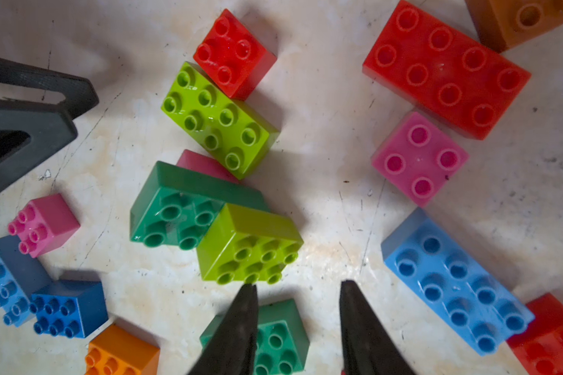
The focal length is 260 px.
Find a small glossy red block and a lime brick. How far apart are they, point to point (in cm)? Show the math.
Small glossy red block: pixel (451, 75), depth ~ 11.5 cm
Lime brick: pixel (223, 124), depth ~ 14.0 cm
Difference across the image ~ 11.0 cm
Depth difference = 14.0 - 11.5 = 2.5 cm
Total distance = sqrt(difference across the image**2 + depth difference**2) = sqrt(11.0**2 + 2.5**2) = 11.3 cm
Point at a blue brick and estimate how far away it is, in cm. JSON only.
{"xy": [451, 282], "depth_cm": 12.6}
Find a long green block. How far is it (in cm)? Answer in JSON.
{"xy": [183, 197], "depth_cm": 12.0}
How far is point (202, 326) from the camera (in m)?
0.189
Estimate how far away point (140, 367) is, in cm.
18.4
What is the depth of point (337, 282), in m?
0.160
